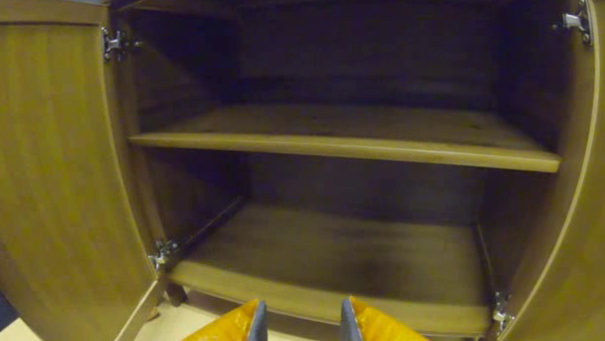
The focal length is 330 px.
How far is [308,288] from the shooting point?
464 mm

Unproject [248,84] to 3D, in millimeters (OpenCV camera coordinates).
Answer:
(-103, -187, 578)

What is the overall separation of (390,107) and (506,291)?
345 mm

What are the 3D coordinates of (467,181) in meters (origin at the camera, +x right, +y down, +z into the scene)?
(0.316, 0.023, 0.550)

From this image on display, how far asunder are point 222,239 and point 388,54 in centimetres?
48.6

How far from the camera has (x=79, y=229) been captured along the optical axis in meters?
0.32

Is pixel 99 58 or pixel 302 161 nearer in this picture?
pixel 99 58

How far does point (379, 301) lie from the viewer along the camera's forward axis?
1.412 ft

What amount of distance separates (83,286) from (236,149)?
29.0cm

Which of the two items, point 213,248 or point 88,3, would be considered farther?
point 213,248

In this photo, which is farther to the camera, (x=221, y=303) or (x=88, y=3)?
(x=221, y=303)

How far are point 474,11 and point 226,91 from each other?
0.47m

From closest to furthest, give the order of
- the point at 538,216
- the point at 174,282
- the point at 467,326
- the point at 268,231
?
1. the point at 538,216
2. the point at 467,326
3. the point at 174,282
4. the point at 268,231

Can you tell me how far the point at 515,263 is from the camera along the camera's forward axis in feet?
1.01

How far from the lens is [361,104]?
0.50 meters

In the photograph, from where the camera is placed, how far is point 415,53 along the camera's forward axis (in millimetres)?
463

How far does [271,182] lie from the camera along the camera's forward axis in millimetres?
698

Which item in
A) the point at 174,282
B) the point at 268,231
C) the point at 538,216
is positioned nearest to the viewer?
the point at 538,216

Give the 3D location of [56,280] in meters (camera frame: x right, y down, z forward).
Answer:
(-0.294, 0.145, 0.270)

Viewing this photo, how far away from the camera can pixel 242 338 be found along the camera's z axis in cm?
10.6

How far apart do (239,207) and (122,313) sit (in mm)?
379

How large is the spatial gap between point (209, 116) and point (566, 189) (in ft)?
1.54

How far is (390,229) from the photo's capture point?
607 millimetres
